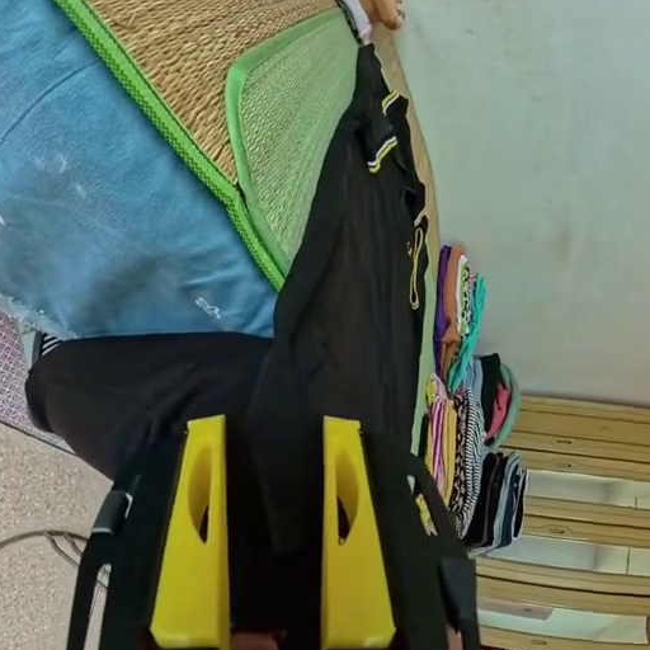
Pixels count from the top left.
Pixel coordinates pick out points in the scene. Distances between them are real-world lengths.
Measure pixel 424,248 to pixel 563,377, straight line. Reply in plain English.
~1754 mm

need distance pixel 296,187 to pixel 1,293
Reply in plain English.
The distance is about 357 mm.

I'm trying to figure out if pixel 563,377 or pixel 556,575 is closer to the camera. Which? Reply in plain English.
Pixel 556,575, I think.

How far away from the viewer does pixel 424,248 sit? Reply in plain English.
It's roughly 1087 mm from the lens.

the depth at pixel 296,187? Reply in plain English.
344 mm or so.

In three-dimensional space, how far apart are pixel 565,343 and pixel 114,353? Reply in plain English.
2294 mm or so.

